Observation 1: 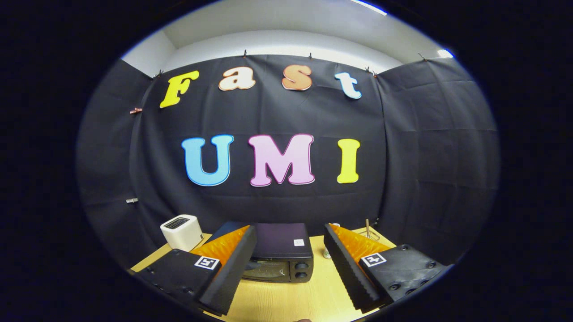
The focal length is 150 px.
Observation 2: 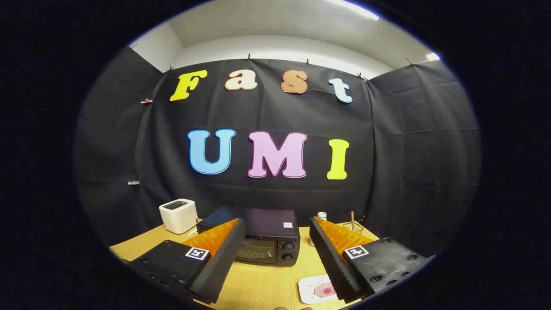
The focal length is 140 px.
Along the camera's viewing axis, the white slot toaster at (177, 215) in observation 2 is 46.3 centimetres out.
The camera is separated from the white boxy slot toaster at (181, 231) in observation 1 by 43.2 centimetres.
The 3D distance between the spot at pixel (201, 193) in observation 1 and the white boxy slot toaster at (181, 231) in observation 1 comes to 34.9 centimetres.
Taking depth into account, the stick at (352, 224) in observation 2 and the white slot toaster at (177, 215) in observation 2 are 79.6 centimetres apart.
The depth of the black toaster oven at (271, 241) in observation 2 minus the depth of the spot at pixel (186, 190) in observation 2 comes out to -42.8 centimetres.
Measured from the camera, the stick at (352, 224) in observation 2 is 52.5 centimetres away.
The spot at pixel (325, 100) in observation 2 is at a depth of 90.8 centimetres.
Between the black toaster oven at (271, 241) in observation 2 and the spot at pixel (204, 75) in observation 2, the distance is 129.0 centimetres.
